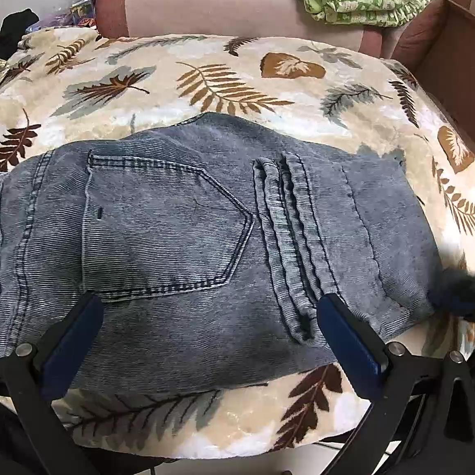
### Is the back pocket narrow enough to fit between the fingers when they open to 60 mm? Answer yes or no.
no

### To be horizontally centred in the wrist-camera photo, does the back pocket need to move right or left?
right

